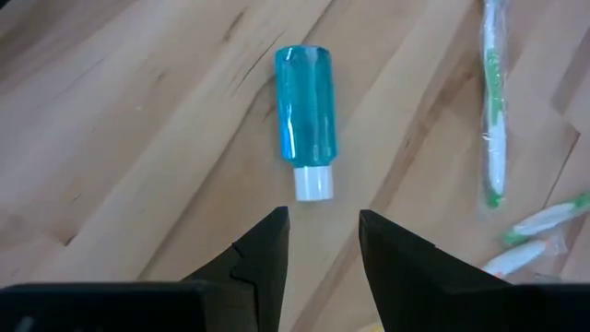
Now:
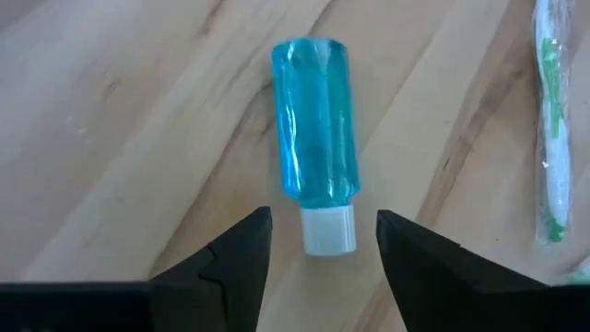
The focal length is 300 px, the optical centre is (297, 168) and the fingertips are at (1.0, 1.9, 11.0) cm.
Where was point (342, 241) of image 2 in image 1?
[324, 190]
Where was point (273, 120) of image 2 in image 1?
[275, 104]
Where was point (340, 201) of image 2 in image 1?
[322, 162]
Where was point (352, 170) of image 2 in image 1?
[332, 141]
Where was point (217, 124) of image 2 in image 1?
[234, 106]
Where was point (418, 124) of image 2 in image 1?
[385, 113]
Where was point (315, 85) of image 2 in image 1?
[306, 80]
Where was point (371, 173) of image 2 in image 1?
[348, 146]
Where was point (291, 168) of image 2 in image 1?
[288, 139]
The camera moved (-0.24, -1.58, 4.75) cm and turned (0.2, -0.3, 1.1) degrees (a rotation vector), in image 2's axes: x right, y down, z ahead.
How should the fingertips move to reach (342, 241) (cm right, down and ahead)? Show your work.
In image 1: (324, 190)
Lens distortion: small
Corrected for the turn = (324, 190) rotated by (-0.2, 0.3, -1.1) degrees = (326, 191)
Disparity in y = 191 - 241 = -50 px
Pixels from centre = 191 - 168 = 23 px
Depth = (focal length · move down - pixels from centre · move ahead) / disparity = (300 · (-1.58) - 23 · 4.75) / (-50) = (-474 - 109.25) / (-50) = -583.25 / (-50) = 11.7 cm
Right of the camera = (x - centre x) · depth / focal length = (342 - 297) · 11.7 / 300 = 1.8 cm
Down from the camera = (y - centre y) · depth / focal length = (241 - 168) · 11.7 / 300 = 2.8 cm
From the fingertips = (right, down, depth) - fingertips = (1.8, 2.8, 11.7) - (1.0, 1.9, 11.0) = (0.8, 0.9, 0.7) cm
Is that point where the fingertips would close? maybe
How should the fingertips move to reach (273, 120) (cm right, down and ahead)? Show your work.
In image 1: (275, 104)
Lens distortion: small
Corrected for the turn = (275, 104) rotated by (-0.2, 0.3, -1.1) degrees = (275, 106)
Disparity in y = 106 - 120 = -14 px
Pixels from centre = 106 - 168 = -62 px
Depth = (focal length · move down - pixels from centre · move ahead) / disparity = (300 · (-1.58) - (-62) · 4.75) / (-14) = (-474 - (-294.5)) / (-14) = -179.5 / (-14) = 12.8 cm
Right of the camera = (x - centre x) · depth / focal length = (273 - 297) · 12.8 / 300 = -1.0 cm
Down from the camera = (y - centre y) · depth / focal length = (120 - 168) · 12.8 / 300 = -2.0 cm
From the fingertips = (right, down, depth) - fingertips = (-1.0, -2.0, 12.8) - (1.0, 1.9, 11.0) = (-2.0, -3.9, 1.8) cm
Is that point where the fingertips would close? no
